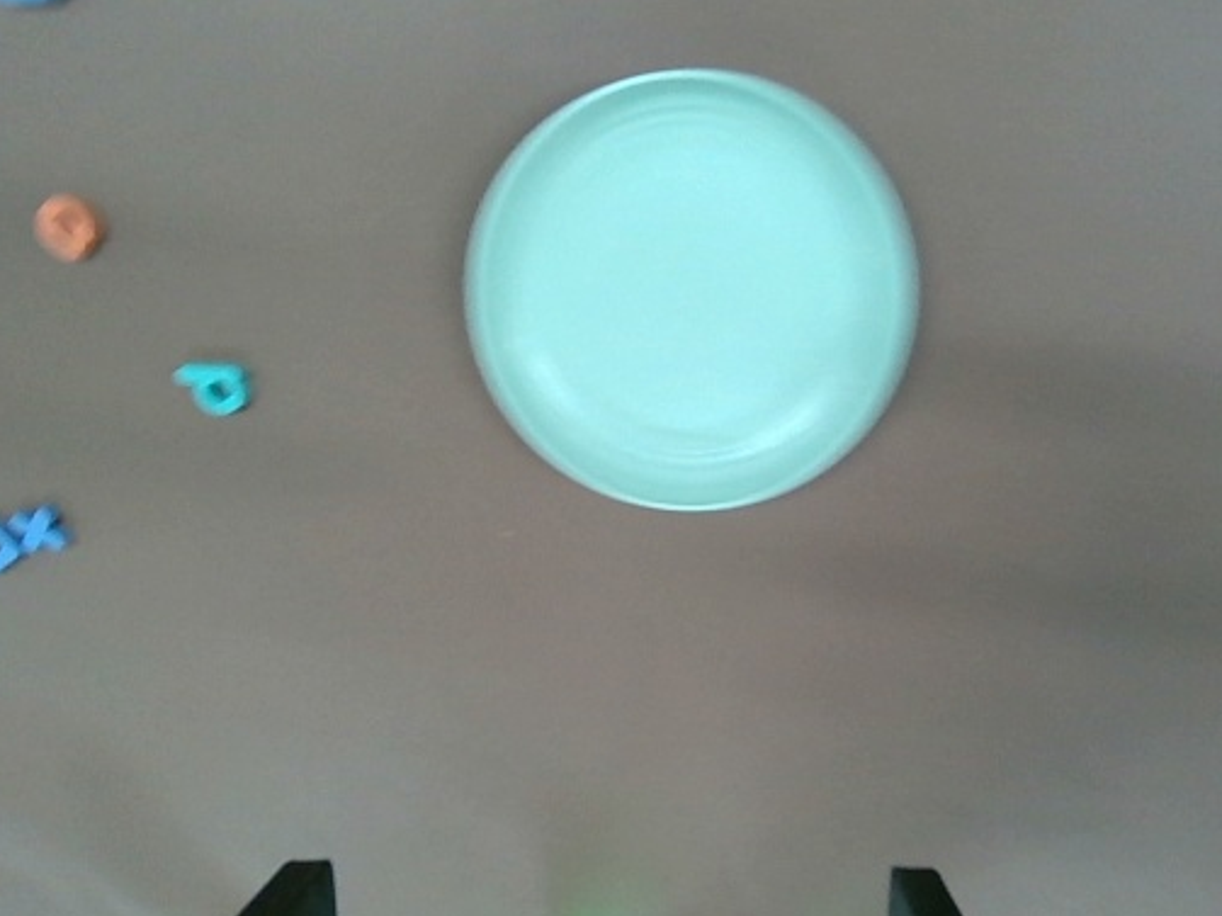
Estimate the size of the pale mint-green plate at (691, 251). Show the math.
True span ~ 20.2 cm
Edges: (467, 290), (917, 290)
Span in pixels = 917 - 467 = 450 px
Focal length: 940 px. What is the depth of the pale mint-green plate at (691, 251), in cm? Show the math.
Distance = focal length * true span / span in pixels = 940 * 20.2 / 450 = 42.2 cm
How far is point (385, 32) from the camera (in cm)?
40.7
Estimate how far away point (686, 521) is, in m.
0.502
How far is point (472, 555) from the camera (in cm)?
51.9
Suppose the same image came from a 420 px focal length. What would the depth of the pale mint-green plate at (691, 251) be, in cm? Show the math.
Distance = focal length * true span / span in pixels = 420 * 20.2 / 450 = 18.9 cm
